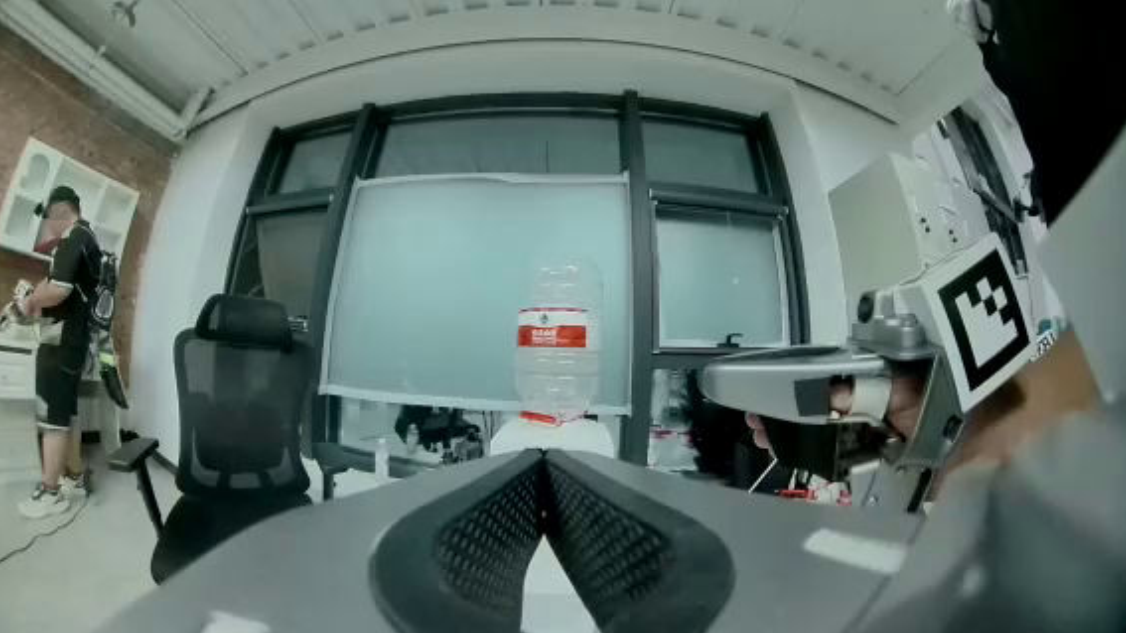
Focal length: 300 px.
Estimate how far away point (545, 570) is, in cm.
62.2
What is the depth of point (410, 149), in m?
1.661
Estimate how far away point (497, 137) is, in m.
1.631
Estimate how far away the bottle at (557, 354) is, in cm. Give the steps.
Real span ≈ 39.4 cm
Opposite edges: (555, 423), (561, 267)
Span in the image = √((561 - 555)² + (423 - 267)²) = 156 px
Distance from the camera = focal length · real span / span in the image = 300 · 39.4 / 156 = 75.8 cm
